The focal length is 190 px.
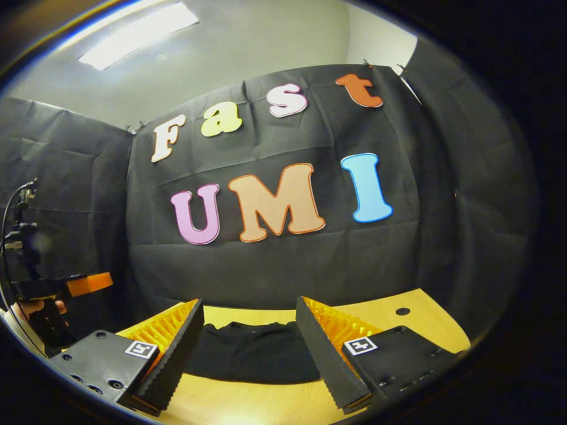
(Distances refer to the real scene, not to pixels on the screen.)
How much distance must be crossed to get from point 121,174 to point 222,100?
76.5cm

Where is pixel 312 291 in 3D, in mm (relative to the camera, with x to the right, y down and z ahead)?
(125, 339, 698)

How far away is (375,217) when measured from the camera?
0.673m

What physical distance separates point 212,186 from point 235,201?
13.0 cm

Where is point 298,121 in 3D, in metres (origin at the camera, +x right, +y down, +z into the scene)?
(0.083, -0.438, 0.748)

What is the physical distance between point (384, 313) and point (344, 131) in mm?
766

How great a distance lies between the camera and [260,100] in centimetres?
77.5

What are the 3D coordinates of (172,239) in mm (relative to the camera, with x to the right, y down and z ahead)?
(-515, 139, 800)

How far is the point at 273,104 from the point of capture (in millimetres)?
765

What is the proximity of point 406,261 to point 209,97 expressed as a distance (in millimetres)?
1264

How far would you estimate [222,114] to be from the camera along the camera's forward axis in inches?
31.58

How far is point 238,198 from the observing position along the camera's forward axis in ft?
2.495

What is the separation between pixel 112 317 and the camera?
0.587 m

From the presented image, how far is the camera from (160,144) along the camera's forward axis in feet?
2.812

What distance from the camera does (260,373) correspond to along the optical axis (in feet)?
0.901

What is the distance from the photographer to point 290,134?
0.749 m

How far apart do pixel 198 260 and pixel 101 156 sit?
911mm

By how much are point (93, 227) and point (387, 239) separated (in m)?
1.334
